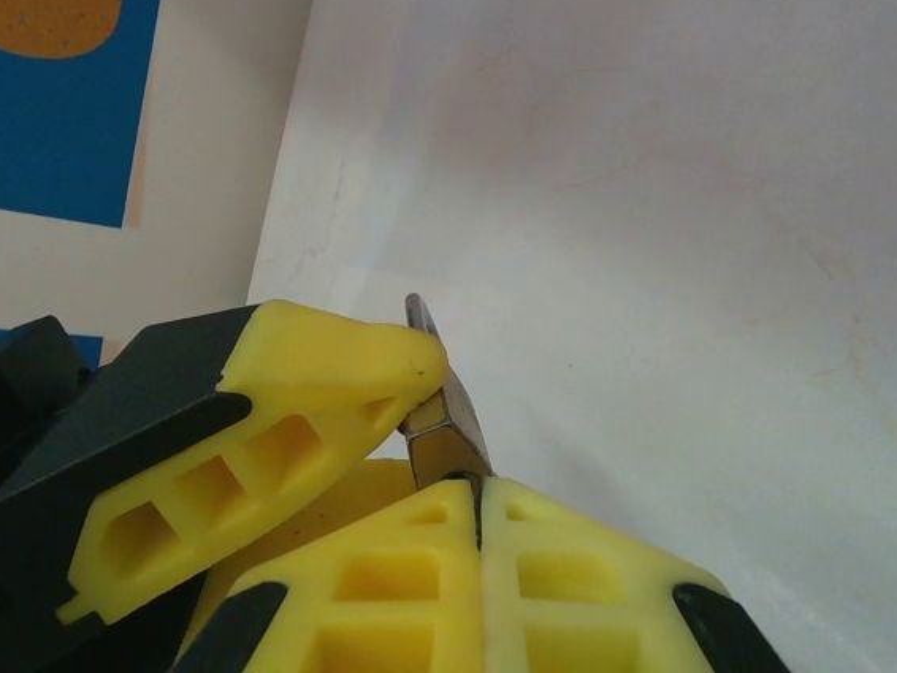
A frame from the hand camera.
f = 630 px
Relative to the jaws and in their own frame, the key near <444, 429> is 0.2 in to the left, 0.2 in up and 0.5 in forward.
